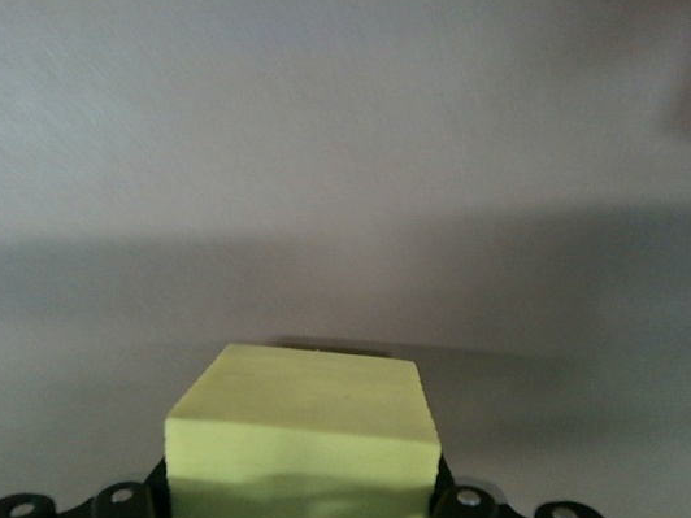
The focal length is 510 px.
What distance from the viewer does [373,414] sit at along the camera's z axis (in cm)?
12.4

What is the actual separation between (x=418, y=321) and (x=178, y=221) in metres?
0.09

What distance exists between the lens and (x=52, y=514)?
10.8 centimetres

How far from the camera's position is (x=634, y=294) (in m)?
0.19

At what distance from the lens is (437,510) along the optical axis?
0.355ft

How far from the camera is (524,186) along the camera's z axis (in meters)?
0.18

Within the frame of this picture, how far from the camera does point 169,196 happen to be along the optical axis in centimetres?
17.8

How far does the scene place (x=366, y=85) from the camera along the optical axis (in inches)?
6.77

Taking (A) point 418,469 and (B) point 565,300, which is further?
(B) point 565,300

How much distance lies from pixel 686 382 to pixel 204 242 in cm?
19.2

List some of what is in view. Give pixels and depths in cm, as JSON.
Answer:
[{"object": "yellow block", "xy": [300, 455], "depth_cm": 11.2}]

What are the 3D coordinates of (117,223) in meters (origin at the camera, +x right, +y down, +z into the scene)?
(-0.082, -0.013, 0.180)

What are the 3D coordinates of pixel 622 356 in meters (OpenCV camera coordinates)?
(0.106, 0.037, 0.192)

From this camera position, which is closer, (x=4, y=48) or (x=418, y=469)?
(x=418, y=469)

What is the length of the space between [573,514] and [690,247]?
0.415ft

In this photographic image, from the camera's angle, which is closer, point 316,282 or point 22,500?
point 22,500

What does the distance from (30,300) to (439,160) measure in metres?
0.16

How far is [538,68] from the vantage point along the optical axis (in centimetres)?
17.2
